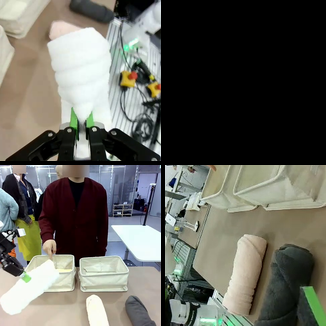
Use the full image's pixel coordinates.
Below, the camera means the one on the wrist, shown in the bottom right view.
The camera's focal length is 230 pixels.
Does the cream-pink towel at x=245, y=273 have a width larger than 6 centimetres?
Yes
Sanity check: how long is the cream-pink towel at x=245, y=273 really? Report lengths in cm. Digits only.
21.4
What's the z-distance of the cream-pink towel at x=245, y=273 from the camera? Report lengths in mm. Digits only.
593
